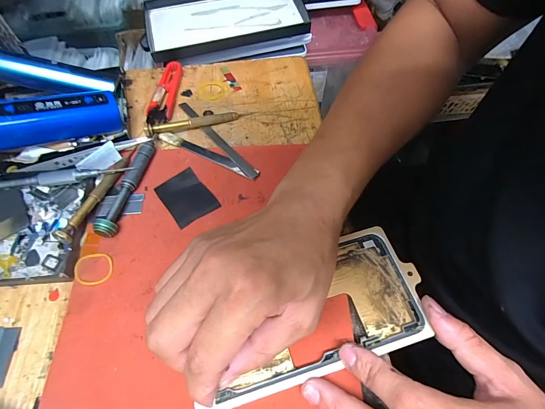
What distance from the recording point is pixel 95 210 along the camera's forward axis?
267mm

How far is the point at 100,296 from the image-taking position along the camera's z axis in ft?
0.764

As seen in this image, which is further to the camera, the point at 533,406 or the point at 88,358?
the point at 88,358

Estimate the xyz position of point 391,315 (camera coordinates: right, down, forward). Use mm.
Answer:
(84, 78, 224)

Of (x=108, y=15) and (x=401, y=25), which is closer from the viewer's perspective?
(x=401, y=25)

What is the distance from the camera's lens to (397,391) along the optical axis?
17.1 cm

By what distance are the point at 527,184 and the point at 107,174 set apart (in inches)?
13.31

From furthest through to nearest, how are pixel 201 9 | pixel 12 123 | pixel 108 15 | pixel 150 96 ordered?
pixel 108 15, pixel 201 9, pixel 150 96, pixel 12 123

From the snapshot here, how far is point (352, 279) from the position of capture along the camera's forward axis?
237 millimetres

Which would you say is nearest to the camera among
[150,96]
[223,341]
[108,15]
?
[223,341]

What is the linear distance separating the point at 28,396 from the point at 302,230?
0.208m

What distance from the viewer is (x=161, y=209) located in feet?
0.883

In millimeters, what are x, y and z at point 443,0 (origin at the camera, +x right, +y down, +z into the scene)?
(144, -172, 267)

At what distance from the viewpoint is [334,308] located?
227 mm

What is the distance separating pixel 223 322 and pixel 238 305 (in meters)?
0.012

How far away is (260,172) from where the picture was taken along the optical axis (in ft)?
0.946

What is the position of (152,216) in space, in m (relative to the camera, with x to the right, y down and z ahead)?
(-0.100, 0.010, 0.266)

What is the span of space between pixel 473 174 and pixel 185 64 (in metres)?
0.329

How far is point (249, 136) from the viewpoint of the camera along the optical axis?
0.318 m

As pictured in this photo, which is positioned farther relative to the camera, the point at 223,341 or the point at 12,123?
the point at 12,123

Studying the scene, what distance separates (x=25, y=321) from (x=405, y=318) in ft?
0.895

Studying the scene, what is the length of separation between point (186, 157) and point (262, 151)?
7.2 cm

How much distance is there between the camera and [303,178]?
0.230 meters
